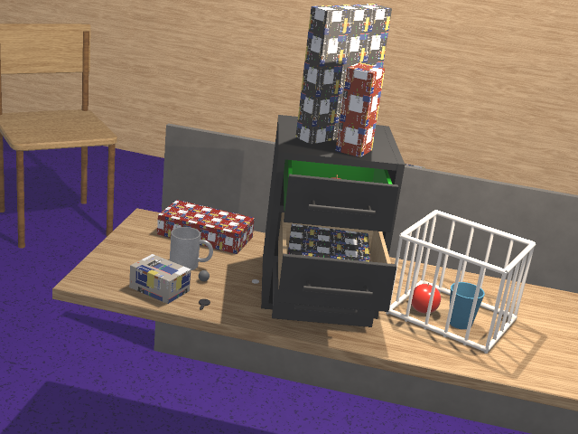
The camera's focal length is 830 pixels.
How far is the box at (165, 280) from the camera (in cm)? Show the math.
Actual span: about 14.9 cm
Edges: (130, 267), (189, 290)
Span in pixels = sqrt((189 - 130)^2 + (290 - 267)^2) = 63 px
Distance from the camera = focal length * actual span / span in pixels = 830 * 14.9 / 63 = 196.3 cm
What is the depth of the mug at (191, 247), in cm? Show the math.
Actual span: about 10.8 cm
Edges: (191, 228), (191, 269)
Span in pixels = 269 - 228 = 41 px
Distance from the camera = focal length * actual span / span in pixels = 830 * 10.8 / 41 = 218.6 cm
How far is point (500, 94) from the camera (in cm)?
403.2
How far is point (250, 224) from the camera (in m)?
2.26
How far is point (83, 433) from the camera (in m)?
2.45
